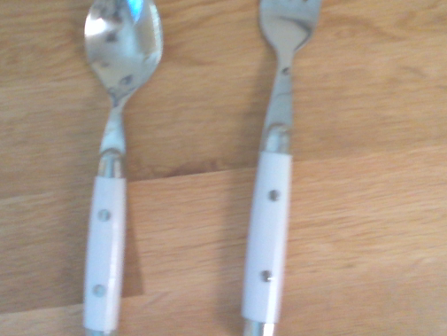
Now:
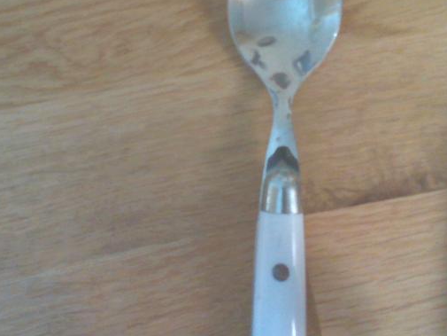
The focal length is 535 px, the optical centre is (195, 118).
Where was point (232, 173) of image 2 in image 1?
[85, 150]
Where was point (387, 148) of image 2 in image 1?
[190, 140]
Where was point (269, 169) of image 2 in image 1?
[103, 148]
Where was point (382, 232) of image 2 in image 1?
[182, 195]
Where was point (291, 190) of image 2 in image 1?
[117, 162]
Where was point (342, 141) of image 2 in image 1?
[161, 133]
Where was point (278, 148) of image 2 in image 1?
[111, 135]
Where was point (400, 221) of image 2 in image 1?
[194, 188]
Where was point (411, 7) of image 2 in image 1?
[215, 46]
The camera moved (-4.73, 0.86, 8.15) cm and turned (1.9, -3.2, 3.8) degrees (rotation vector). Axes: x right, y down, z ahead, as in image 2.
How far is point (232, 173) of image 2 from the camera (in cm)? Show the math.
Match in image 1: (85, 150)
Lens distortion: small
Without the rotation = (85, 150) rotated by (-1.9, 3.2, -3.8) degrees = (118, 174)
Shift in x = 118 - 232 = -114 px
Pixels from centre = 118 - 195 = -77 px
Depth = (focal length * move right - pixels from centre * move ahead) / shift = (535 * (-4.73) - (-77) * 8.15) / (-114) = (-2530.55 - (-627.55)) / (-114) = -1903 / (-114) = 16.7 cm
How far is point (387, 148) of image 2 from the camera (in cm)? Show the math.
Match in image 1: (190, 140)
Lens distortion: small
Without the rotation = (190, 140) rotated by (-1.9, 3.2, -3.8) degrees = (222, 157)
Shift in x = 222 - 387 = -165 px
Pixels from centre = 222 - 195 = 27 px
Depth = (focal length * move right - pixels from centre * move ahead) / shift = (535 * (-4.73) - 27 * 8.15) / (-165) = (-2530.55 - 220.05) / (-165) = -2750.6 / (-165) = 16.7 cm
